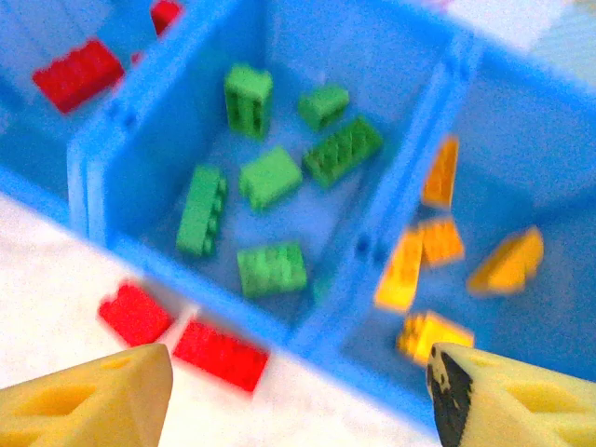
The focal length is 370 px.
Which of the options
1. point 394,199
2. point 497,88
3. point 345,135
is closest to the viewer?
point 394,199

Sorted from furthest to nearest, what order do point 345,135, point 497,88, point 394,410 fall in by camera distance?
point 345,135
point 497,88
point 394,410

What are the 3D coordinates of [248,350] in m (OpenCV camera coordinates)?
(-0.032, 0.089, 0.258)

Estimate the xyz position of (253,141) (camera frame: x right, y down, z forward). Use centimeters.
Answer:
(-3.5, -7.3, 31.9)

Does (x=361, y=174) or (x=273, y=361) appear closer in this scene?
(x=273, y=361)

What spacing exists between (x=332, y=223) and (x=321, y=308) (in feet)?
0.412

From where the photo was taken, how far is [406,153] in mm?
208

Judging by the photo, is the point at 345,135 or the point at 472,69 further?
the point at 345,135

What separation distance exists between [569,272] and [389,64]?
20.0 centimetres

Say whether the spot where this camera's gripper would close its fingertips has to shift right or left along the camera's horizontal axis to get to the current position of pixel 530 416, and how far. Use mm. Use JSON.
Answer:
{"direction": "right", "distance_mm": 36}

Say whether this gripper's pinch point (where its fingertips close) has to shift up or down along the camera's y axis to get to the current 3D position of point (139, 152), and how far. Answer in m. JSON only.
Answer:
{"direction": "up", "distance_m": 0.077}

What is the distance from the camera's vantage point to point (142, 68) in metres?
0.206

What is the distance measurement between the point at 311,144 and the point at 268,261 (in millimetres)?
116

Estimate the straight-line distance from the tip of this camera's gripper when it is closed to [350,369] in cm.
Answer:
14.8

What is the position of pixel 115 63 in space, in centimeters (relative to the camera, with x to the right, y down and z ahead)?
(-15.0, -13.6, 30.5)

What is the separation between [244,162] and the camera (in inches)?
12.33

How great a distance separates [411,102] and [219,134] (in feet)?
0.518

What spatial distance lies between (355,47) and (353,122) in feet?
0.189

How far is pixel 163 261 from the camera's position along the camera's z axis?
232 millimetres

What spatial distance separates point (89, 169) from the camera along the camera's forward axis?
0.190m

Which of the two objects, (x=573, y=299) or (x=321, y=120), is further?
(x=321, y=120)

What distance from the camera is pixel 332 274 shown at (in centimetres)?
19.8

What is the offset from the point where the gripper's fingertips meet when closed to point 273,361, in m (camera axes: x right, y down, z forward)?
(-0.017, 0.069, 0.183)

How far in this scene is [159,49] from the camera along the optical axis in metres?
0.210

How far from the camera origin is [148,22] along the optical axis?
341 mm

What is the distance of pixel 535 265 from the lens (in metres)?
0.284

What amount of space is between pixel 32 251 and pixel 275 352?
0.202m
